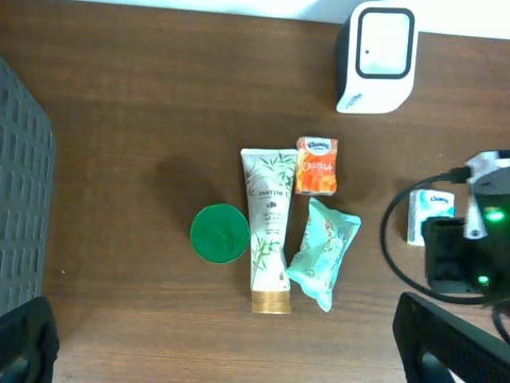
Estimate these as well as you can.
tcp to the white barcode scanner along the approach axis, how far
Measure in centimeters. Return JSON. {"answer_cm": 40.1}
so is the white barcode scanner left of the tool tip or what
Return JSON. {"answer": false}
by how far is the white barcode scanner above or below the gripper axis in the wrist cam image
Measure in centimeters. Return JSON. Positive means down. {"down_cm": -4.4}
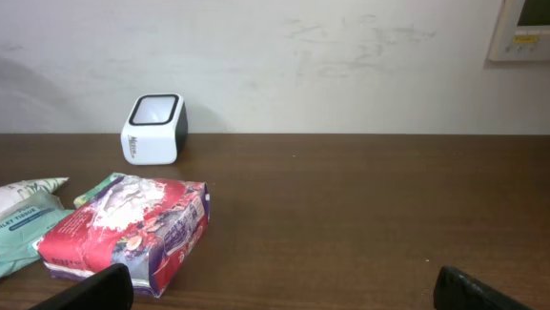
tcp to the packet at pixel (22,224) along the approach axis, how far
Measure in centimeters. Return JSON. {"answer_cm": 19.7}
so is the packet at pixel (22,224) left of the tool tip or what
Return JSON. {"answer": true}
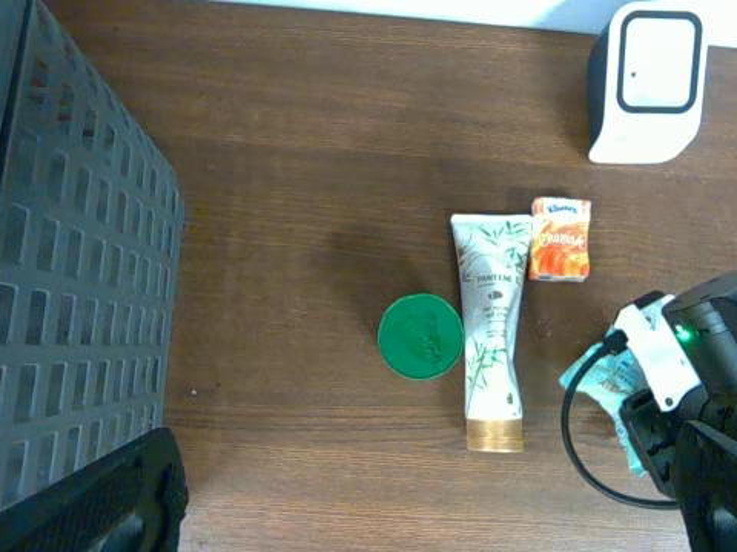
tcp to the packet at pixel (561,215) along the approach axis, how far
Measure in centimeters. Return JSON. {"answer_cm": 36.7}
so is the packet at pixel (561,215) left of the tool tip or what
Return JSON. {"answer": false}
